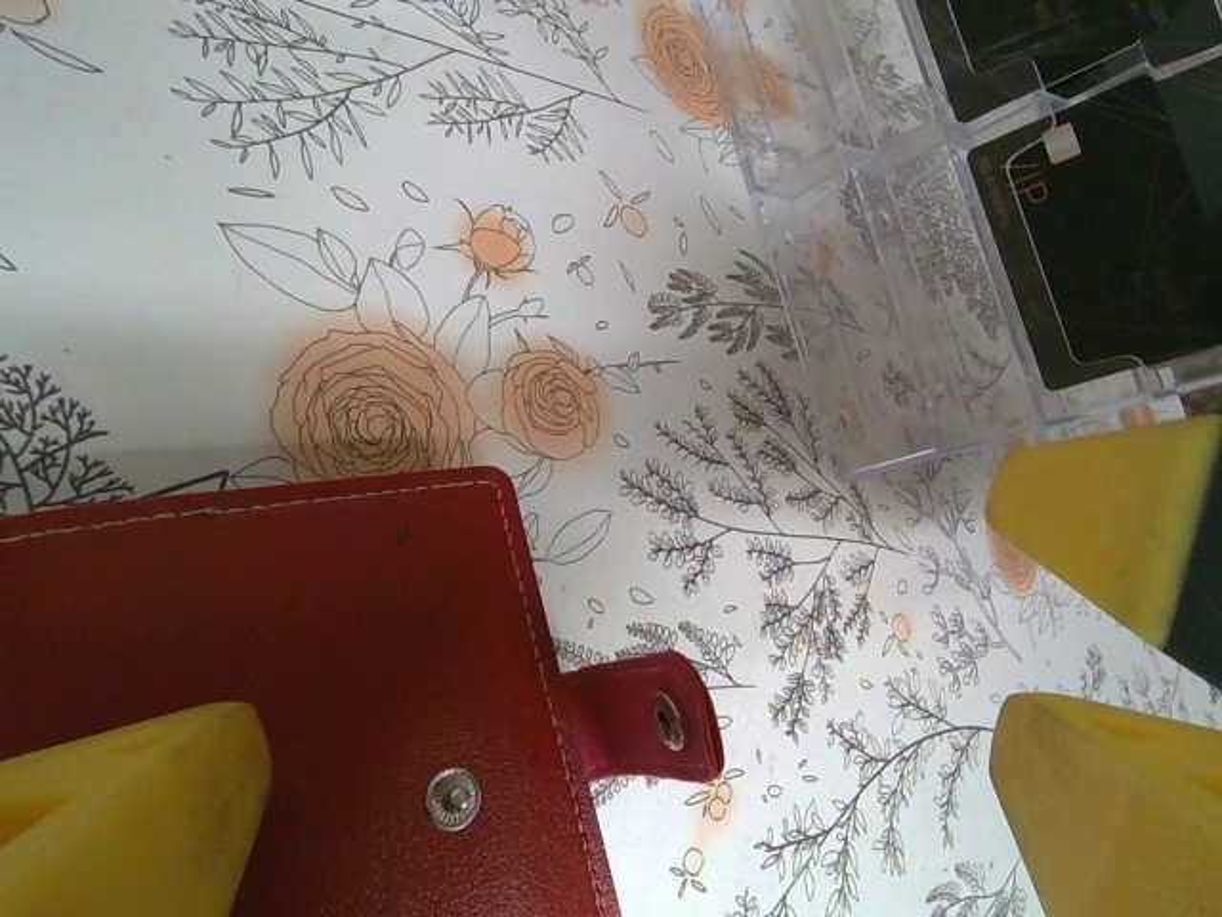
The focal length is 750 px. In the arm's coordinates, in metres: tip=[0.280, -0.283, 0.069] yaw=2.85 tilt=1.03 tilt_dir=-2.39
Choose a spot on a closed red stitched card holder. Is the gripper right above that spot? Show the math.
Closed red stitched card holder: at (287, 631)
Spot straight below the gripper: (491, 738)
Error right in the image ≈ -0.033 m
Error up in the image ≈ 0.014 m
Image right, in the arm's axes = (cos(yaw), sin(yaw)) = (cos(2.85), sin(2.85)) = (-0.958, 0.287)
Image up, in the arm's axes = (-sin(yaw), cos(yaw)) = (-0.287, -0.958)
Move = error right × image right + error up × image up = -0.033 × (-0.958, 0.287) + 0.014 × (-0.287, -0.958) = (0.028, -0.023) m
New position = tip + move = (0.280, -0.283) + (0.028, -0.023) = (0.308, -0.306) m
Distance to move = √(0.028² + (-0.023)²) = 0.036 m
Lined up (within 0.02 m)? 0.036 ≥ 0.02, so no
